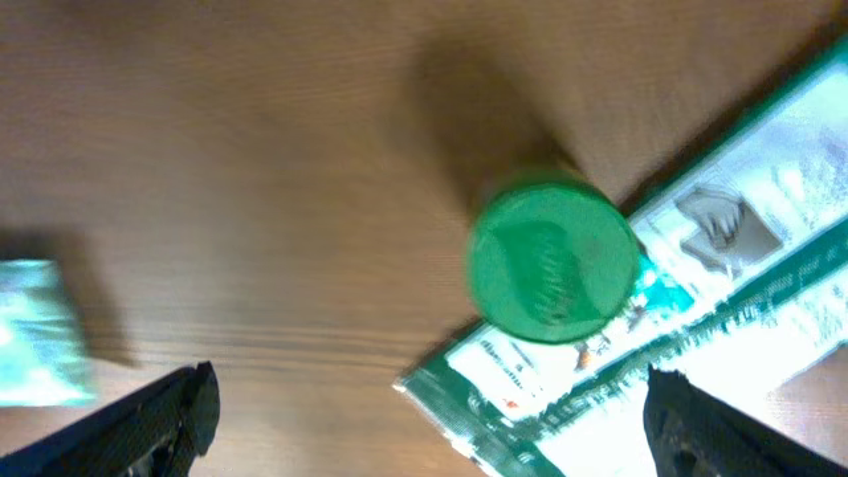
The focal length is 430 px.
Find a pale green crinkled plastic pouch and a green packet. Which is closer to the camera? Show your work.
Pale green crinkled plastic pouch: pixel (45, 372), depth ≈ 31.1 cm
Green packet: pixel (531, 404), depth ≈ 26.7 cm
Depths: 26.7 < 31.1
Closer: green packet
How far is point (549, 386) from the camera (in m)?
0.26
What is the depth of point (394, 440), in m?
0.30
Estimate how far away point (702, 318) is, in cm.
22.8
